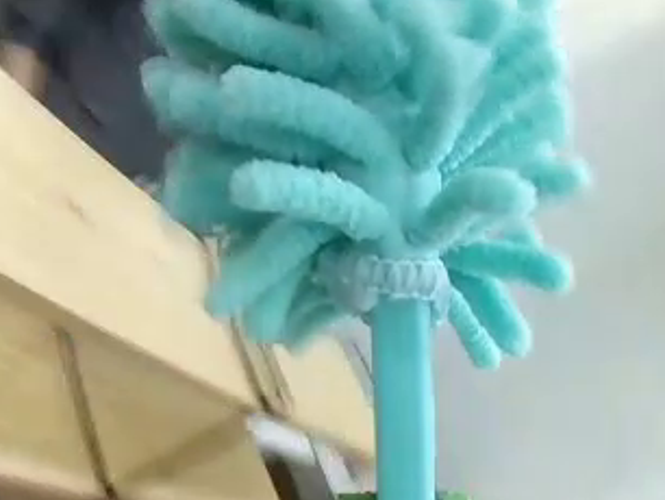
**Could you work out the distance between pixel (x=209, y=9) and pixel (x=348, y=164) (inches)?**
roughly 1.3 inches

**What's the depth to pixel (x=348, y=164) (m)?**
roughly 0.123 meters

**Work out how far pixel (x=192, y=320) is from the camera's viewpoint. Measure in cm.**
roughly 63.2 centimeters

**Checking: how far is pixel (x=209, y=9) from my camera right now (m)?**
roughly 0.121 meters

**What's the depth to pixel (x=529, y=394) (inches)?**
roughly 138.1 inches

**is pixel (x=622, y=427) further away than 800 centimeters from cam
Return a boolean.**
false

